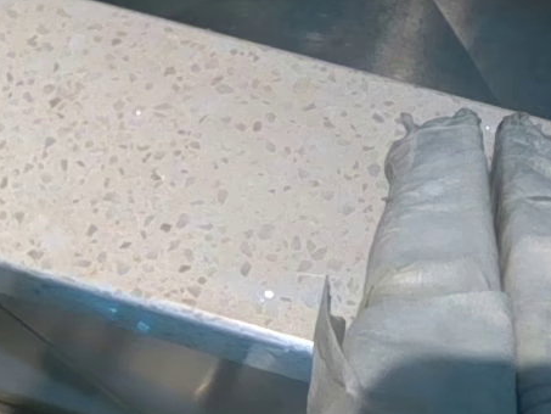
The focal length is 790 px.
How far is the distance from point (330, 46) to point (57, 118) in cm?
30.4

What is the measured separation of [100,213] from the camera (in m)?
0.258

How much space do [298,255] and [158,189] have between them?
5.0cm

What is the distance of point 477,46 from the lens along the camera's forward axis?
0.533 metres

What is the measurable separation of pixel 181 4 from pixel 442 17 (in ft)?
0.607

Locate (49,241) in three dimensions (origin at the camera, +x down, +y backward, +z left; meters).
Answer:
(0.010, -0.256, 0.068)

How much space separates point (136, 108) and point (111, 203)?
0.035 m

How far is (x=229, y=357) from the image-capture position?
0.267 meters

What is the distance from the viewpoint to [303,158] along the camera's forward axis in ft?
0.857

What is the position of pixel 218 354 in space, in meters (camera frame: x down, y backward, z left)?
(0.049, -0.269, 0.018)

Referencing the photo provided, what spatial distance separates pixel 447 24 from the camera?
0.543 meters

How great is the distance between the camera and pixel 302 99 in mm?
271

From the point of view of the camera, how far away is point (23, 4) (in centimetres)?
29.2

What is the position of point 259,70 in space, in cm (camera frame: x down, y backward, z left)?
(-4.8, -27.6, 0.5)

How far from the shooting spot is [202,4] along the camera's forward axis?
1.863 feet

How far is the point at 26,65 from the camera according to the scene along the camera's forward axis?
0.282 m
